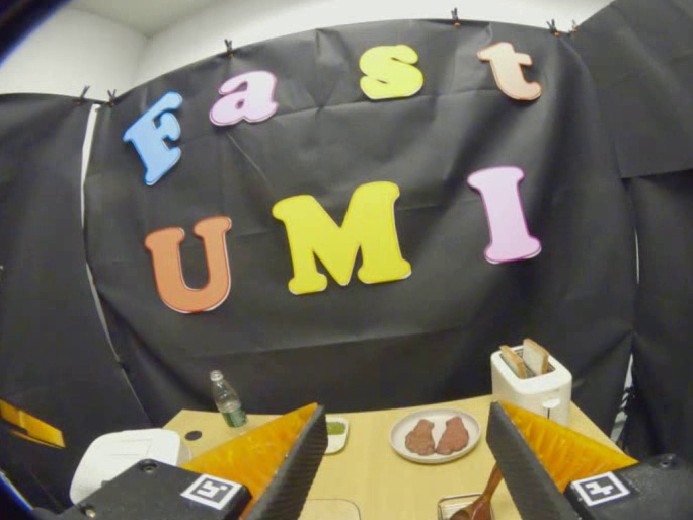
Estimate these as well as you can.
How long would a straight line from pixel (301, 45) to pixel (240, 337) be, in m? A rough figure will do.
About 1.19 m.
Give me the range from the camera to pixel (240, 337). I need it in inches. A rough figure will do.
About 39 in.
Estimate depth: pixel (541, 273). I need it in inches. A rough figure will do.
About 34 in.
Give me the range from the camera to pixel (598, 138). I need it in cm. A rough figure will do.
About 79 cm.
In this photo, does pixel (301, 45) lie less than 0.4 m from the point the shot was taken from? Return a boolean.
False
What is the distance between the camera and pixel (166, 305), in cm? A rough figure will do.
About 101 cm.
